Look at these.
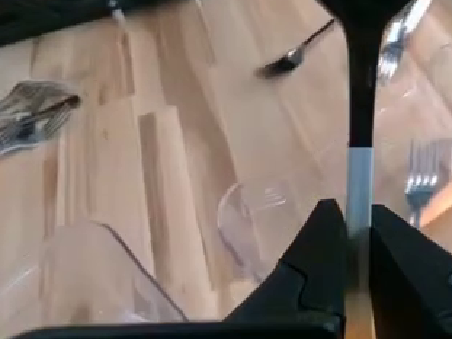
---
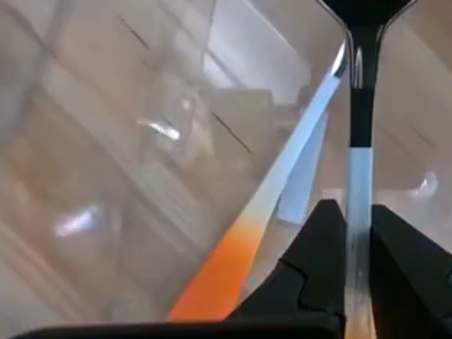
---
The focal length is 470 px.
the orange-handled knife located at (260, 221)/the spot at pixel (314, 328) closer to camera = the spot at pixel (314, 328)
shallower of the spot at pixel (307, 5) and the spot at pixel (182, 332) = the spot at pixel (182, 332)
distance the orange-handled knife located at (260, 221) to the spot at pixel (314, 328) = 0.125 m
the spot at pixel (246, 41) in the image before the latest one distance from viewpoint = 0.587 m
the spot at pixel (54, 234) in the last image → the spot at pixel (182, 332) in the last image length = 0.157 m
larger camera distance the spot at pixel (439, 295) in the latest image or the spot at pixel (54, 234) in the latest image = the spot at pixel (54, 234) in the latest image
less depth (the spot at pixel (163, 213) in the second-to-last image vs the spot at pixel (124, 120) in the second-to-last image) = the spot at pixel (163, 213) in the second-to-last image
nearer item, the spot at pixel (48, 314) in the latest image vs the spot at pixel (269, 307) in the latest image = the spot at pixel (269, 307) in the latest image
